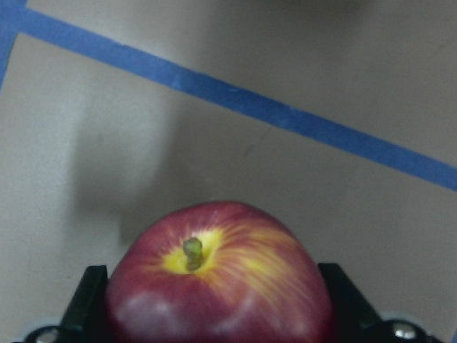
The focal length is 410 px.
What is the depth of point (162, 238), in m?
0.151
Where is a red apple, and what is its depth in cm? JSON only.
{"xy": [218, 272], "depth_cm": 12.9}
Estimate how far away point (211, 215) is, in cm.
15.6
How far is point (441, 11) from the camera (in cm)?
16.5
